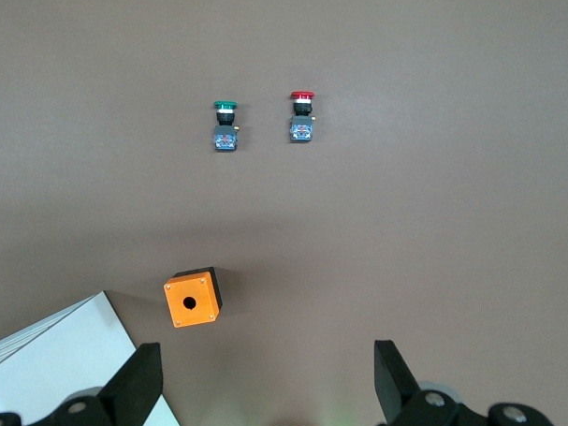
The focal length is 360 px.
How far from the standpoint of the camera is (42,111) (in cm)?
62.3

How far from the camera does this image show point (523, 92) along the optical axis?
1.937ft

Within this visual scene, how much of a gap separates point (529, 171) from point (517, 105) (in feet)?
0.377

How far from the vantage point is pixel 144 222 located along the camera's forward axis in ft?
2.128

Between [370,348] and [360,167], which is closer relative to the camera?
[360,167]

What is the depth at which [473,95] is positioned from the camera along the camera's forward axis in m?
0.594

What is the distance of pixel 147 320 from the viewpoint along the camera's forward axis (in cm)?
67.7

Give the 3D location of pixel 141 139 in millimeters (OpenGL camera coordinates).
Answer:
(-244, 125, -626)

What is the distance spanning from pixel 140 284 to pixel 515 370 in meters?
0.722

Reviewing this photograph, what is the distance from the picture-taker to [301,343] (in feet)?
2.216

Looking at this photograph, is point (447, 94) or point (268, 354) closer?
point (447, 94)

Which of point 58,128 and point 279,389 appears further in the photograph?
point 279,389

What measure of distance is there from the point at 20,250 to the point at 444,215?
76.6 cm

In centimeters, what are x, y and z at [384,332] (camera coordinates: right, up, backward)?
(18.7, -22.3, -66.6)

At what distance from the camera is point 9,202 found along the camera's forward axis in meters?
0.649

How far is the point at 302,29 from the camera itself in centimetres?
58.8

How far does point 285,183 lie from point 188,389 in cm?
44.0

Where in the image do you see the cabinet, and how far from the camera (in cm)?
(57, 355), 50.0 cm
